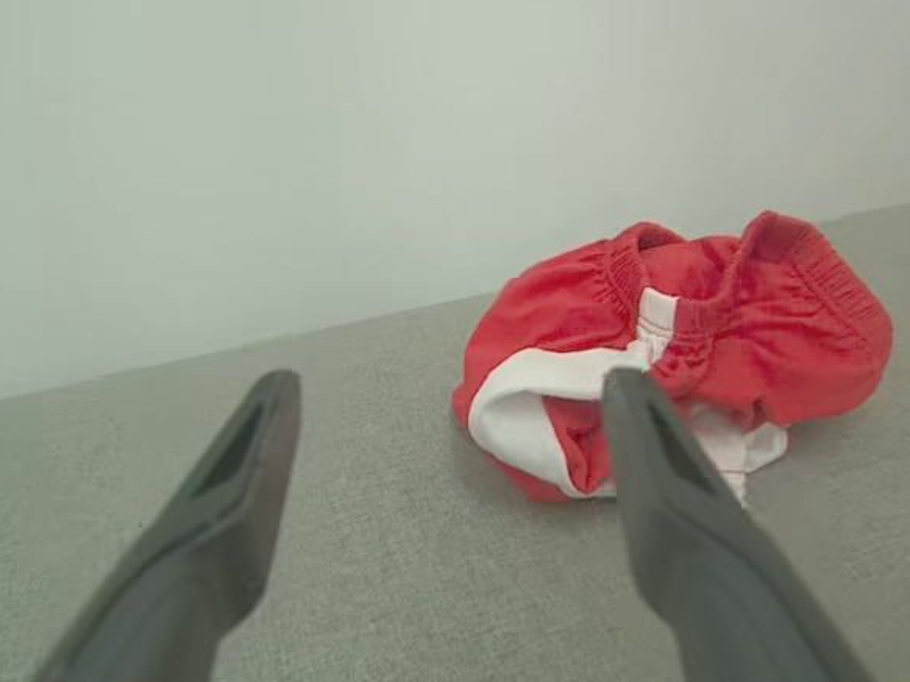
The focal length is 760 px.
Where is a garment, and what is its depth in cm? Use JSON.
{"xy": [743, 319], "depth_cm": 31.7}
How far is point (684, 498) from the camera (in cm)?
8.4
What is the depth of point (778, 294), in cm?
32.2
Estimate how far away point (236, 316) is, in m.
0.638
